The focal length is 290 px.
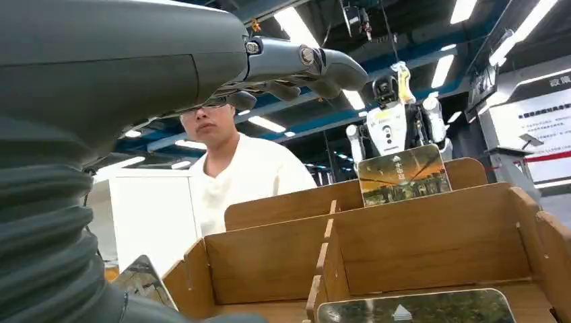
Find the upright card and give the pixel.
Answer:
(403, 175)

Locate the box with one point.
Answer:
(431, 235)

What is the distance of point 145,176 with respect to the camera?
22.72 inches

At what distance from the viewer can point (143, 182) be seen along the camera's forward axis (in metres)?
0.571

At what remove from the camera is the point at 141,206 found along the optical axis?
0.562 m
